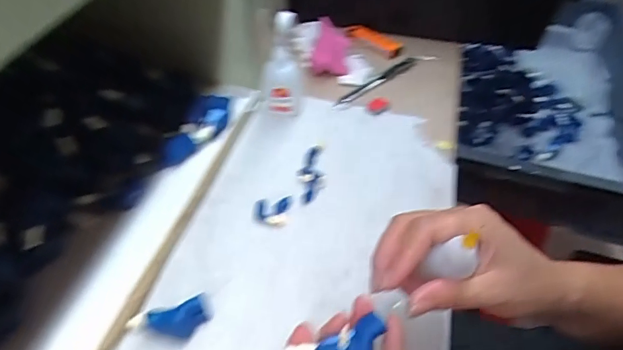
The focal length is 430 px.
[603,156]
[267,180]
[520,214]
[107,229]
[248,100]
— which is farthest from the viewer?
[603,156]

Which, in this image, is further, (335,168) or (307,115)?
(307,115)

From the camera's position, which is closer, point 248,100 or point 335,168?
point 335,168

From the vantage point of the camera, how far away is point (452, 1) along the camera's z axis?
694 millimetres

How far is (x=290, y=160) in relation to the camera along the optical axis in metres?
0.424

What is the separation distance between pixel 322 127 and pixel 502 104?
1.690ft

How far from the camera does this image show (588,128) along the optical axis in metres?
0.779

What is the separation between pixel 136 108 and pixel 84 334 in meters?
0.206

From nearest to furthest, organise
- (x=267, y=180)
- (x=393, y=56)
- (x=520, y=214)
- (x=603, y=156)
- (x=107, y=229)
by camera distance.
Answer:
(x=107, y=229) < (x=267, y=180) < (x=393, y=56) < (x=520, y=214) < (x=603, y=156)

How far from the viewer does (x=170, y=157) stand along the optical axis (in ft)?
1.300

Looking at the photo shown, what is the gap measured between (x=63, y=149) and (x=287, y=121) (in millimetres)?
212

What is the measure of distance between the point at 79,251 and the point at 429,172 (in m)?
0.318

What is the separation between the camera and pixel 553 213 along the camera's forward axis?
25.36 inches

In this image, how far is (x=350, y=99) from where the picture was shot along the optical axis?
48.5 centimetres

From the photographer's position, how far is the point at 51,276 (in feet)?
1.064

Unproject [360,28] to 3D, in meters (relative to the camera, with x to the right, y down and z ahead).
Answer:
(0.065, -0.193, 0.565)

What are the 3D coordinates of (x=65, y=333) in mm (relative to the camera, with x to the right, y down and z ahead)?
(-182, 118, 316)

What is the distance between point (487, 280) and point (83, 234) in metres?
0.307

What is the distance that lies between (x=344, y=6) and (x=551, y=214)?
1.425ft

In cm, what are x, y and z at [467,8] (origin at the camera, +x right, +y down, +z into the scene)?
(27.4, -29.2, 74.9)

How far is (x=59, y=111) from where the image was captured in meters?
0.381

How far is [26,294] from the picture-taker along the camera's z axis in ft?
1.021

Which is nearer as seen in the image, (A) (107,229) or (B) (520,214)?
(A) (107,229)
